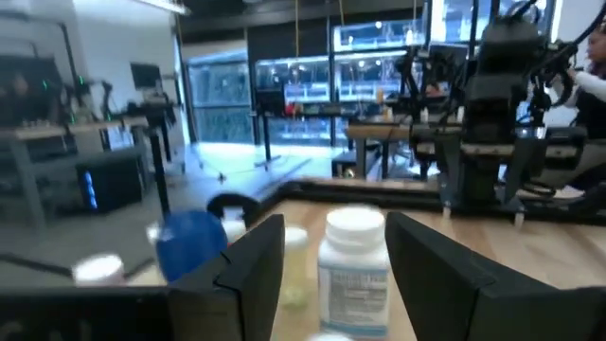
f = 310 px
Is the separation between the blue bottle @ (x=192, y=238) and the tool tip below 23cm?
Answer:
Yep.
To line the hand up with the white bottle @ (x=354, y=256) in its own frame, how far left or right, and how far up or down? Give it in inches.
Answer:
Shift 0.8in to the right and 2.4in down.
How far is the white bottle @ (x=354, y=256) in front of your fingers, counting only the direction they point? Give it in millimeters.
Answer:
71mm ahead.
